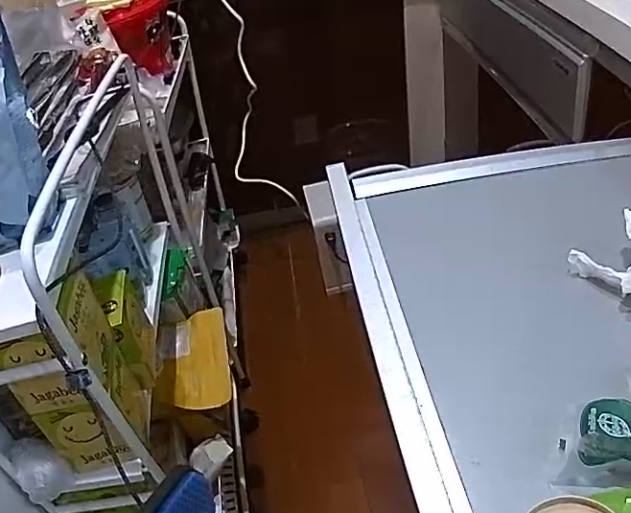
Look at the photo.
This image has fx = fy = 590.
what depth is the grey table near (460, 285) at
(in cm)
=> 45.9
